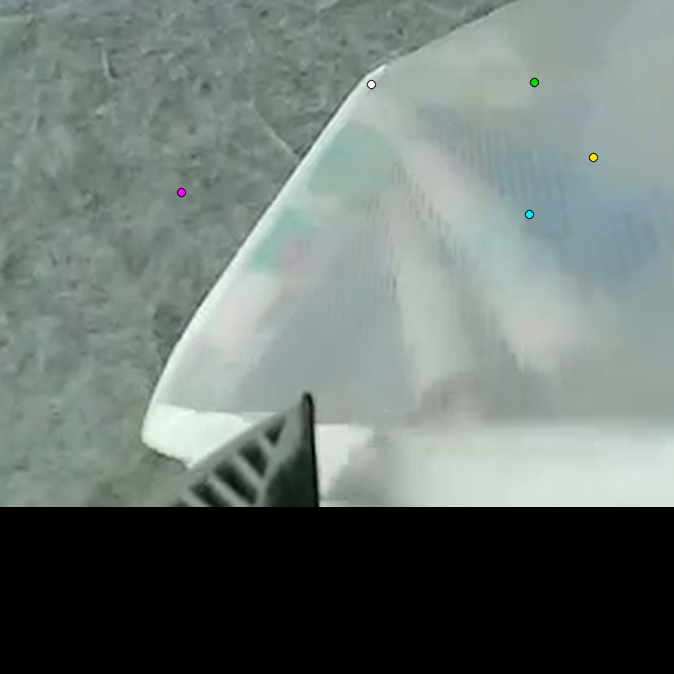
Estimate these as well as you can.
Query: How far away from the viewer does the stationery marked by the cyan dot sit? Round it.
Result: 24 cm
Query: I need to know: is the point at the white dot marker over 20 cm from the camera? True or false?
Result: true
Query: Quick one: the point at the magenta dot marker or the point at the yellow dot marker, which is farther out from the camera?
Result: the point at the magenta dot marker
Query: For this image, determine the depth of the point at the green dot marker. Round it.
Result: 26 cm
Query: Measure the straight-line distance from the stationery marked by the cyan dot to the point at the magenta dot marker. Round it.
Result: 10 cm
